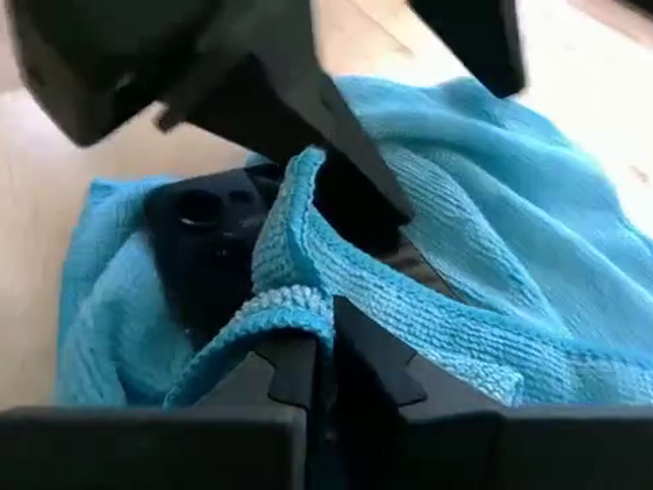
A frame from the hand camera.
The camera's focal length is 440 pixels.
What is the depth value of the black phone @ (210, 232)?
about 5.1in
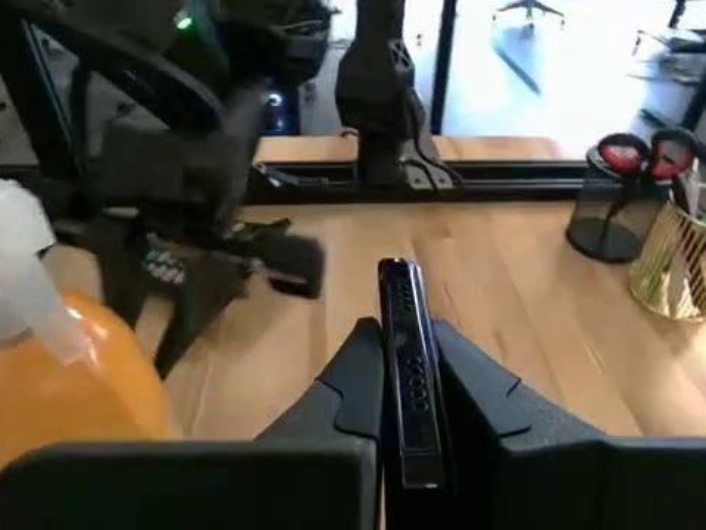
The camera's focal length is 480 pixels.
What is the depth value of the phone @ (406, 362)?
about 3.3in
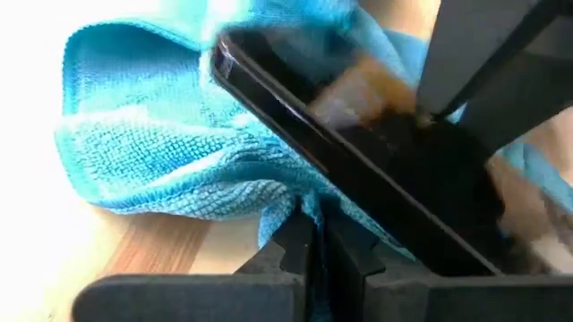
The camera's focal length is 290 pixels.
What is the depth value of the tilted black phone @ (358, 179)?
about 3.2in
